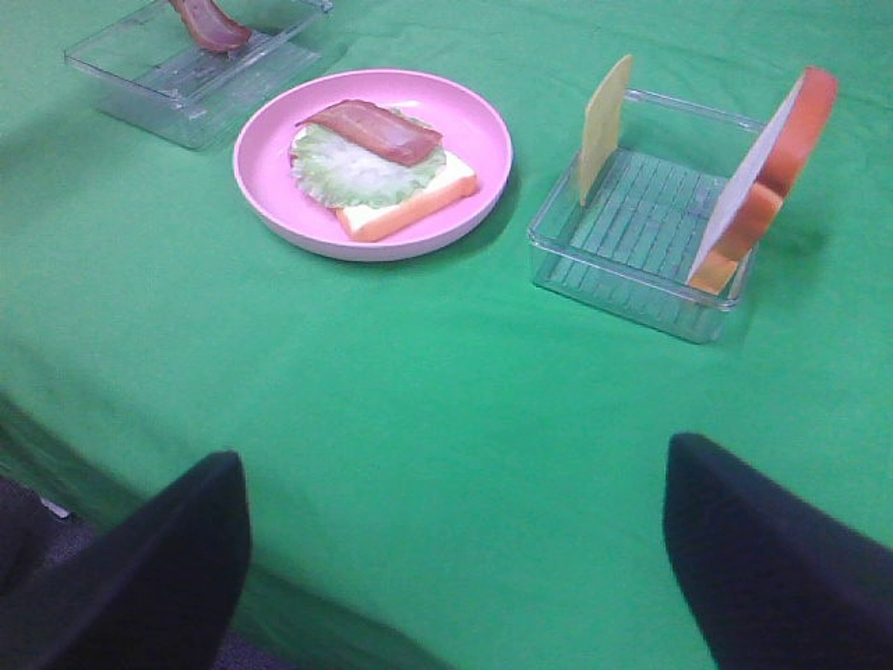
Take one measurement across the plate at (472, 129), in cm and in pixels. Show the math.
Actual span: about 20.1 cm
Edges: (233, 164), (509, 164)
Span in the image = 509 - 233 = 276 px
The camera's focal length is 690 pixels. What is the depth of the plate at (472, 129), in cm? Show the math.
Distance from the camera = focal length * actual span / span in the image = 690 * 20.1 / 276 = 50.3 cm
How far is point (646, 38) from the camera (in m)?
0.68
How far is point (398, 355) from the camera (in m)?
0.43
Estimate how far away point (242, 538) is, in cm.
11.6
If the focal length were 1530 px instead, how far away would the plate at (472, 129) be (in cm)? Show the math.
Distance from the camera = focal length * actual span / span in the image = 1530 * 20.1 / 276 = 111.4 cm
